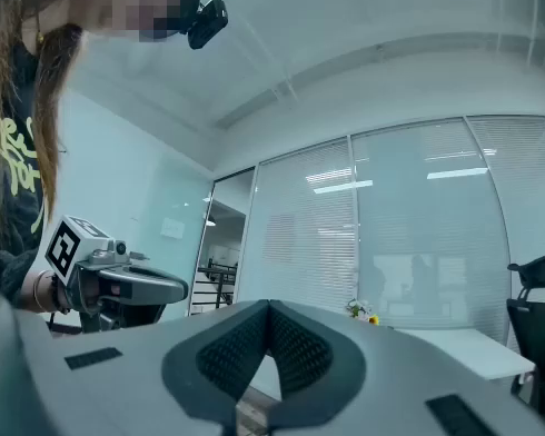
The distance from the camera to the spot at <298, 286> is 1.3 m.
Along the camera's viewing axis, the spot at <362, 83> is 1.5 m out.
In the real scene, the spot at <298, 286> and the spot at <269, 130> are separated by 1.9 m, point to point.
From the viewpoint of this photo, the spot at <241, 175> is 2.2 m away.
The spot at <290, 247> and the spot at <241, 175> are 1.3 m apart.
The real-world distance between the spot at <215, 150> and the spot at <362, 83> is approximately 2.4 m.
